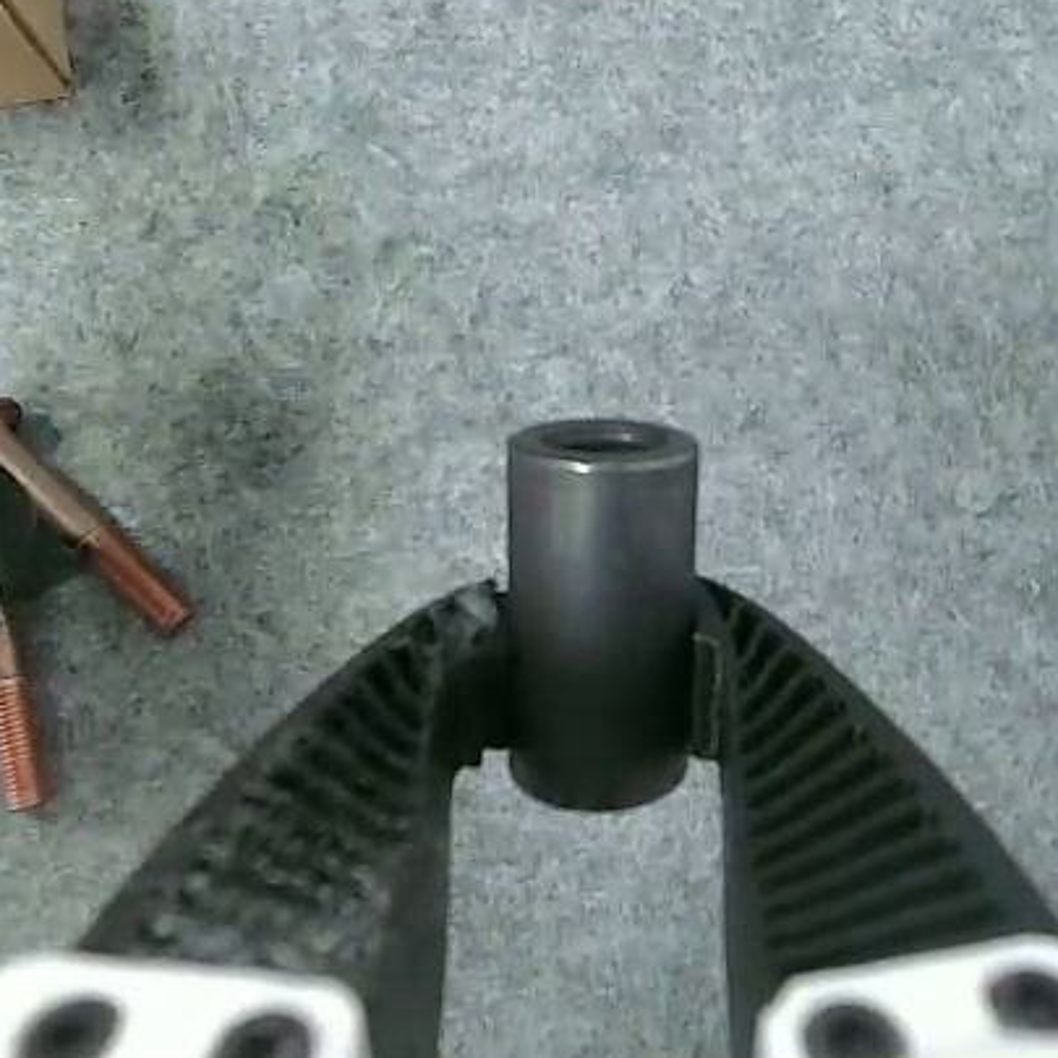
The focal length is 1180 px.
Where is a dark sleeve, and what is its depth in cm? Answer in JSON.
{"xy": [602, 547], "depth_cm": 12.1}
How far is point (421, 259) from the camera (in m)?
0.307
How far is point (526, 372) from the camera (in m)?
0.302
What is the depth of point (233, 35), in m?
0.319
